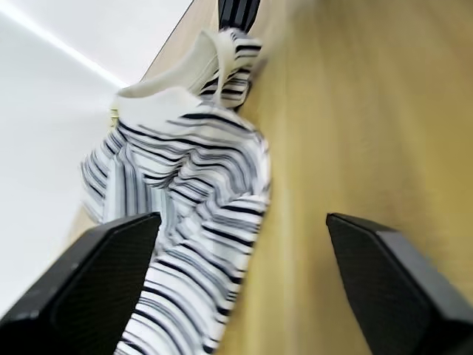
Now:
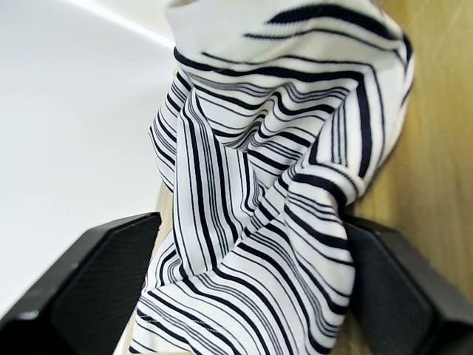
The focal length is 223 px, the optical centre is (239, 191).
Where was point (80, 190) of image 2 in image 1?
out of view
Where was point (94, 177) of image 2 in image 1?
out of view
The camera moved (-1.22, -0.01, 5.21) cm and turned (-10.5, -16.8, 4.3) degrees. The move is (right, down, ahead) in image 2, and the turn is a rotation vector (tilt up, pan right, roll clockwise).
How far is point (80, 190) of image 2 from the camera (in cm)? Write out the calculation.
In image 1: out of view, so can't triangulate
Estimated depth ≈ 57.5 cm
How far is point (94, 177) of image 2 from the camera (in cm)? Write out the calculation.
In image 1: out of view, so can't triangulate
Estimated depth ≈ 59.9 cm
